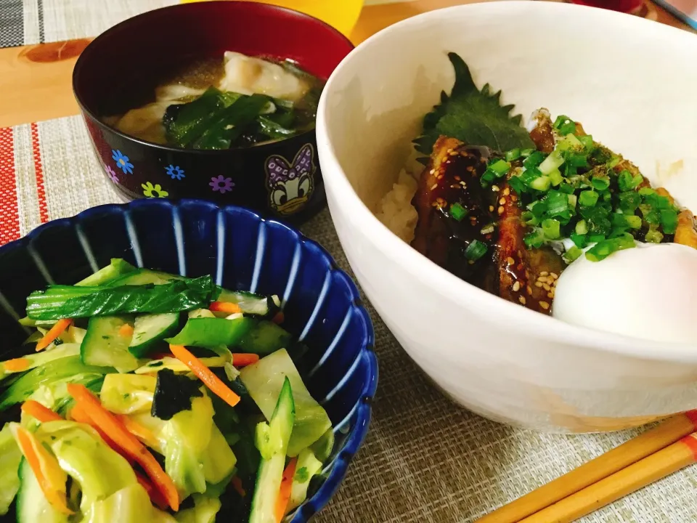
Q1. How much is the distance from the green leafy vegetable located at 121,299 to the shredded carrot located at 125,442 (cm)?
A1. 4.9 cm

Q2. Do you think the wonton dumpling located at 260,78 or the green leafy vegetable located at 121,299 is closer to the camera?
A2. the green leafy vegetable

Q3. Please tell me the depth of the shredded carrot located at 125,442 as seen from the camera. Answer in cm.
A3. 22.3 cm

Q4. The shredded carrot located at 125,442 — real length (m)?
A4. 0.045 m

